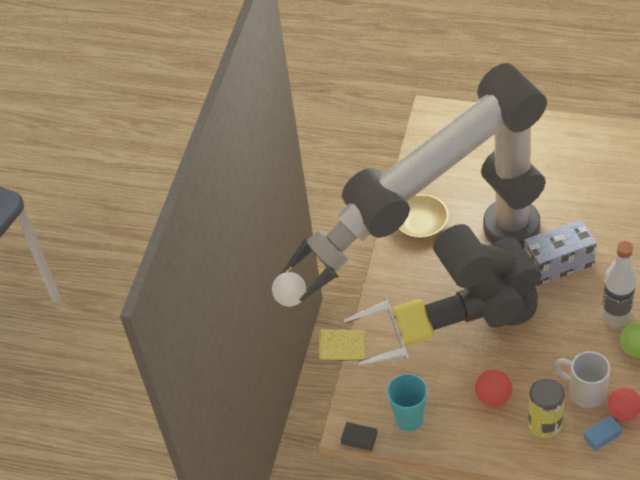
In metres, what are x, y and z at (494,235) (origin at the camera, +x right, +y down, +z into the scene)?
(0.373, -0.010, 2.989)

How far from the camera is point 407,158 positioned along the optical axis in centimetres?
269.3

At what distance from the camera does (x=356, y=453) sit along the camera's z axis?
107.81 inches

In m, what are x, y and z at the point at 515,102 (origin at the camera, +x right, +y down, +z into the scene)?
(0.370, -0.260, 2.647)

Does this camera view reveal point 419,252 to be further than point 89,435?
No

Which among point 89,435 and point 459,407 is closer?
point 459,407

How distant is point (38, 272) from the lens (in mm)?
4262

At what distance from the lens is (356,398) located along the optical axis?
2.811 metres

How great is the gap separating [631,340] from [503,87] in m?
0.566

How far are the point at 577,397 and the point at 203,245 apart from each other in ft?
2.677

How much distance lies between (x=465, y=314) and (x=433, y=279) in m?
0.226

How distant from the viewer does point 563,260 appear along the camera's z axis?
290.1 centimetres

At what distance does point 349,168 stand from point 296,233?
0.775 metres

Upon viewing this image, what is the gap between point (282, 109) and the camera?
11.029ft

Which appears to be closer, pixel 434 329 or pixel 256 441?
pixel 434 329

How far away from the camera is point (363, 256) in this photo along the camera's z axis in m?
4.188

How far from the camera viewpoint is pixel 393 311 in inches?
108.60
